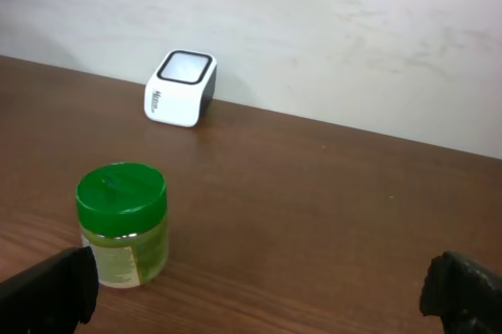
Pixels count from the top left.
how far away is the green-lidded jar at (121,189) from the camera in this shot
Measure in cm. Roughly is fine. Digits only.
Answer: 26
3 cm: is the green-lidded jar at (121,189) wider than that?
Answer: Yes.
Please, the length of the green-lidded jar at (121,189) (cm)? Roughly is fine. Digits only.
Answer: 10
